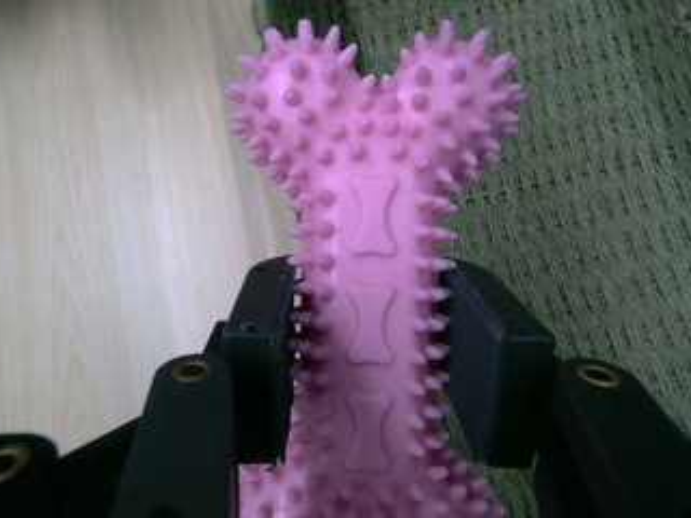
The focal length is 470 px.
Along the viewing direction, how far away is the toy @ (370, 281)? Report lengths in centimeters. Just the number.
7.6
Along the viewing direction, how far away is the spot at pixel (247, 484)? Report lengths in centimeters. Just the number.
8.1
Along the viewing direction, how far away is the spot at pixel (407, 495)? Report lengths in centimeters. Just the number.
7.6
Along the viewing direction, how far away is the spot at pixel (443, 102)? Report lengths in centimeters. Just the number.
7.6
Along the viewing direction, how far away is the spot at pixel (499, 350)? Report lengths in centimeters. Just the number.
6.9
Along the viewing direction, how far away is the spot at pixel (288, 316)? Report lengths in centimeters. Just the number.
7.8
